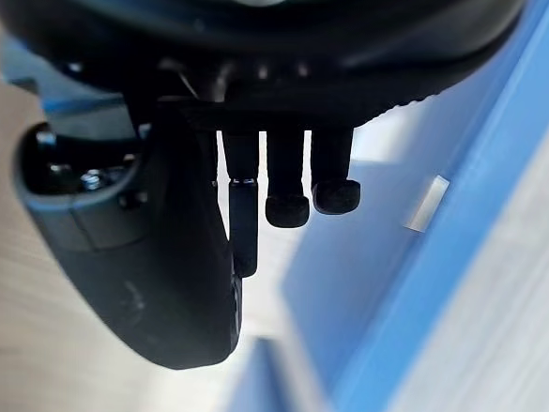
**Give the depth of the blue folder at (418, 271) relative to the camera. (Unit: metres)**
0.166

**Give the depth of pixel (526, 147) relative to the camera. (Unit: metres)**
0.159

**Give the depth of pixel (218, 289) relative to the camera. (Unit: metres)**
0.069

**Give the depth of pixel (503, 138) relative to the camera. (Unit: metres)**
0.156

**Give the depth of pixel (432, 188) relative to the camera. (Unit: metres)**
0.173

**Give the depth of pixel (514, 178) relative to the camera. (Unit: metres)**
0.162

